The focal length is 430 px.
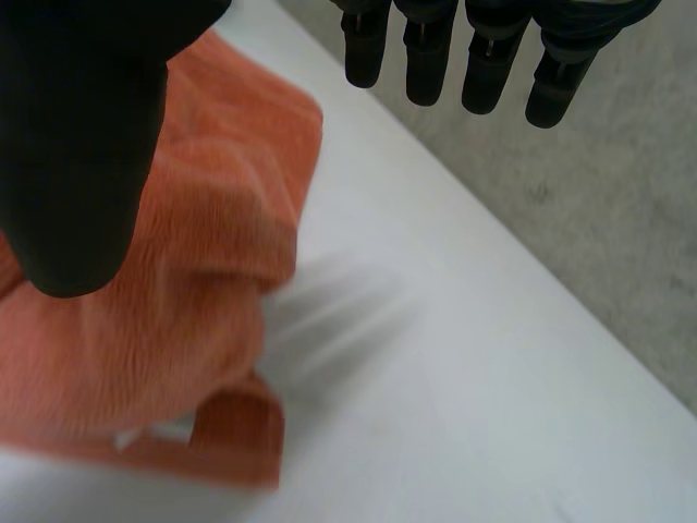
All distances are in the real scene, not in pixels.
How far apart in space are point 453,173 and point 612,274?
0.887 feet

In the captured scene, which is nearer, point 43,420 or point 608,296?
point 43,420

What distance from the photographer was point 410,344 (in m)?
0.334

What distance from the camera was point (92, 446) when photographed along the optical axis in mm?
181

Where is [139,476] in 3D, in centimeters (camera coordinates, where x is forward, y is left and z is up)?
(18.4, 8.9, -9.5)

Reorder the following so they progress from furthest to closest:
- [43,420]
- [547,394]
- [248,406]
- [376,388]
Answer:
[547,394], [376,388], [248,406], [43,420]

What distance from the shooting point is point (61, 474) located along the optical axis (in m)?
0.171

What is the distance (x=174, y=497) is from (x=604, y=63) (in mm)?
644

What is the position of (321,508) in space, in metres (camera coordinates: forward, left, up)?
(0.214, 0.011, -0.126)

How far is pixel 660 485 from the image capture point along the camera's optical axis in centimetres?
40.0

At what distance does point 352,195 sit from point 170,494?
315 millimetres

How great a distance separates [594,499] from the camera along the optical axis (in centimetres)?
33.1

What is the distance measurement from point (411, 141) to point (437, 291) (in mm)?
355

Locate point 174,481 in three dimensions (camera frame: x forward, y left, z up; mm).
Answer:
(190, 76, -99)

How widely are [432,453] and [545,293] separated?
36.5cm

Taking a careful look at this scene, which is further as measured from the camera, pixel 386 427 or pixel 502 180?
pixel 502 180

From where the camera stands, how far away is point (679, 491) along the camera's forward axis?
0.412 m

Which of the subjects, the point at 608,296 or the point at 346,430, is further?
the point at 608,296

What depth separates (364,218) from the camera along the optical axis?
42.4 centimetres

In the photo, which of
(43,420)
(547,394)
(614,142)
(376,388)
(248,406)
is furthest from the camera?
(614,142)

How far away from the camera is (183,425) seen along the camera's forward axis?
0.205m

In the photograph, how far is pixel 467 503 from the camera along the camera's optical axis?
0.263 m

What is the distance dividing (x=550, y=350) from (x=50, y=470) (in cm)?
44.6
